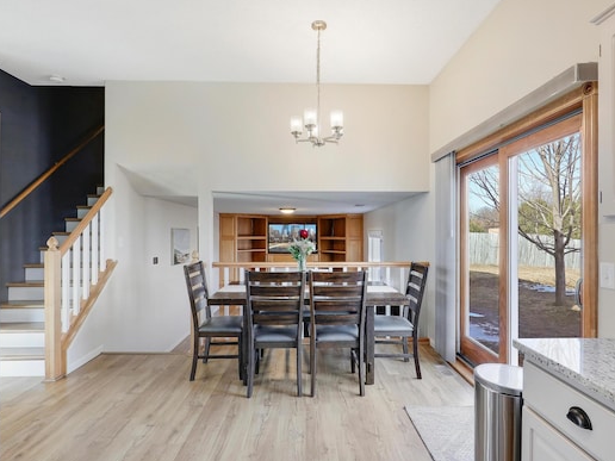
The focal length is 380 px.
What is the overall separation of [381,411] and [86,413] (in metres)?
2.17

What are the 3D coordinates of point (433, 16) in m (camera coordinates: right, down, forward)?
(0.98, -1.67, 2.91)

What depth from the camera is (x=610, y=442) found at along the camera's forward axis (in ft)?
3.34

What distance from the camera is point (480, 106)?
10.1 ft

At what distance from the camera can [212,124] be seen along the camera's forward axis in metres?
4.38

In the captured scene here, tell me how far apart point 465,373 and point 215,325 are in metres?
2.29

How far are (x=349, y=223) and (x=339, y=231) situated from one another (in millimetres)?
597

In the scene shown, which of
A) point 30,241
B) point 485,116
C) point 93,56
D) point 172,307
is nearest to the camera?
point 485,116

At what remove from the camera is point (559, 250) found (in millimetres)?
2369

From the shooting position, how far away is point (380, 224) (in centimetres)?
665

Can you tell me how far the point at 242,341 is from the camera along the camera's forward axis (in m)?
3.35

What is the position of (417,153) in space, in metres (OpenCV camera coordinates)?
(1.29, -0.90, 4.38)

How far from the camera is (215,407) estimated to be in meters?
2.90

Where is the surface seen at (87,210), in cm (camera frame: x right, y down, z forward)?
(-299, -28, 526)

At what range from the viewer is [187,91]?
4.36m

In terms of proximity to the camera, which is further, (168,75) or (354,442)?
(168,75)

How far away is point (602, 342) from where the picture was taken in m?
1.48

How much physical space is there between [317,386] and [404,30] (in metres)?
3.09

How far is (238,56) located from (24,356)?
135 inches

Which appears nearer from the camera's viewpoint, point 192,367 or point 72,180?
point 192,367

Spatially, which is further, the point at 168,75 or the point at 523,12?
the point at 168,75

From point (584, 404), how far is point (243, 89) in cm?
418

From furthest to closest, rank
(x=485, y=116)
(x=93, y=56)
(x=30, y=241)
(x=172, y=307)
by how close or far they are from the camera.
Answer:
(x=172, y=307)
(x=30, y=241)
(x=93, y=56)
(x=485, y=116)
